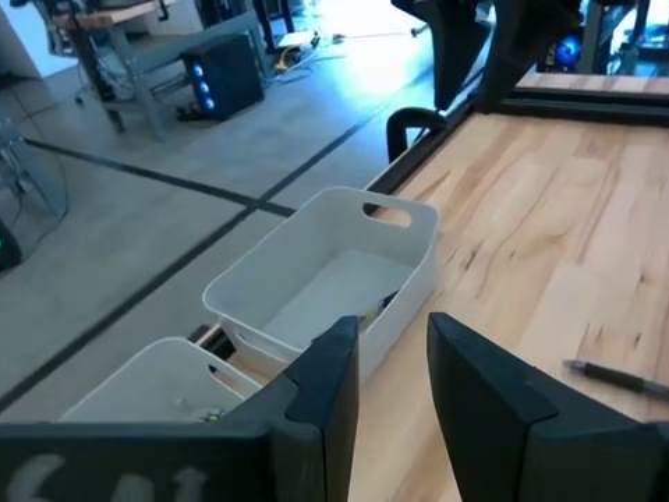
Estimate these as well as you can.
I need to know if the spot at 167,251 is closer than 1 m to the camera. Nope.
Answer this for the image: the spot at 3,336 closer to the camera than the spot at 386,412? Nope.
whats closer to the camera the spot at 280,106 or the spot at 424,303 The spot at 424,303.
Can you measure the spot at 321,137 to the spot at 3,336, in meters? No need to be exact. 2.0 m.
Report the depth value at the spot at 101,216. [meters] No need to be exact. 2.6 m.
